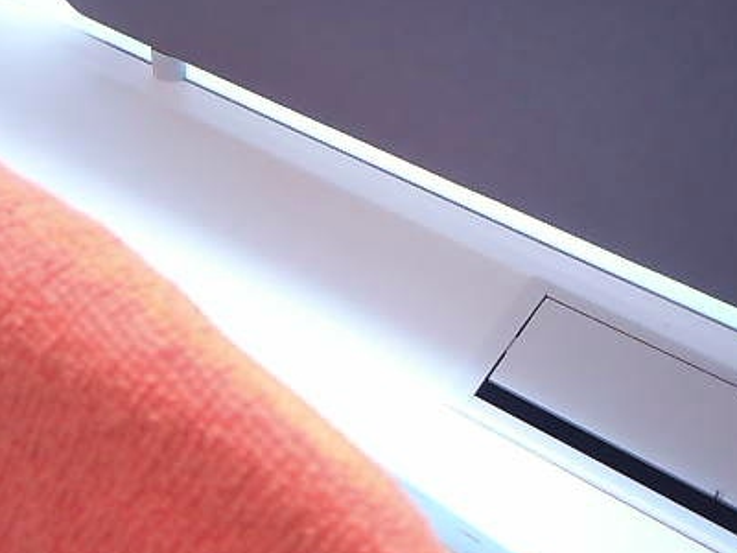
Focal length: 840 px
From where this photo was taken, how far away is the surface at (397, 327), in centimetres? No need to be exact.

About 44 cm.

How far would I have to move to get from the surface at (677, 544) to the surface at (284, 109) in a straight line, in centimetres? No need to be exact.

About 38 cm.

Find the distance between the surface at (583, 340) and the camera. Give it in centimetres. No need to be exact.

About 45 cm.

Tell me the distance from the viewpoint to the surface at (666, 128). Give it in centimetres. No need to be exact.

About 41 cm.

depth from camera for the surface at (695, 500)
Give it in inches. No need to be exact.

About 15 in.

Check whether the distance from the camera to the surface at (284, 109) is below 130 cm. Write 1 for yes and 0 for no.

1

